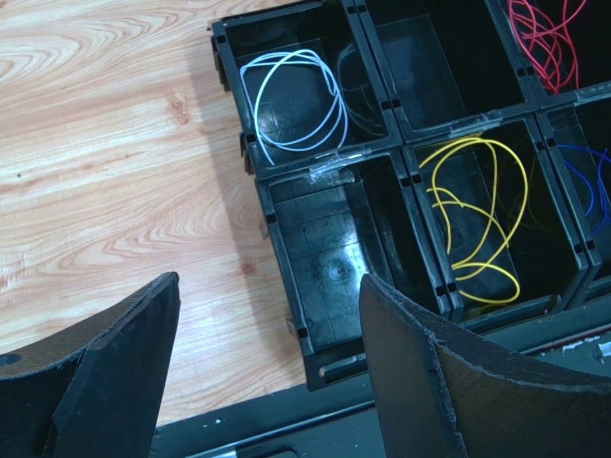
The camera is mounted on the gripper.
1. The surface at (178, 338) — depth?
36.8 cm.
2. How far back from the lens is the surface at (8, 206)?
36.3 cm.
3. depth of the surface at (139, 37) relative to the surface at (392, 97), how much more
6.5 cm.
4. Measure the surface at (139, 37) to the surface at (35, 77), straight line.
10.9 cm.
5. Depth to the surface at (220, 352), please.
37.2 cm.
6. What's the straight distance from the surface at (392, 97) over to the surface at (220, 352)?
26.5 cm.
